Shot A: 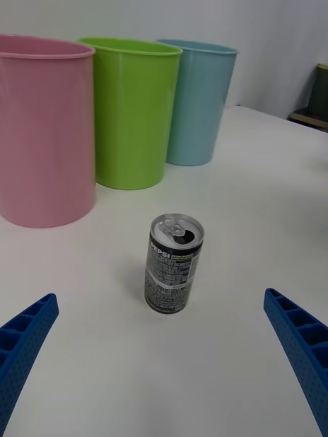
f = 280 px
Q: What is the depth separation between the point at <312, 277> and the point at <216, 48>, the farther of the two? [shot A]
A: approximately 21.5 centimeters
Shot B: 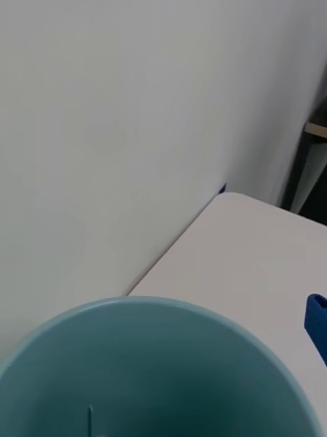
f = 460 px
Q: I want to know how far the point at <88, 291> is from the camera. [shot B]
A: approximately 48.4 centimeters
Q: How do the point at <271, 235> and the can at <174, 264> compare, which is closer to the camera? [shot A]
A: the can at <174, 264>
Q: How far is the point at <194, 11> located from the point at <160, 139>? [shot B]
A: approximately 13.5 centimeters
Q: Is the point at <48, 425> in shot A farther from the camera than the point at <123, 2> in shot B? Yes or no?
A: no
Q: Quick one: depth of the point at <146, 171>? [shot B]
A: approximately 49.1 centimeters
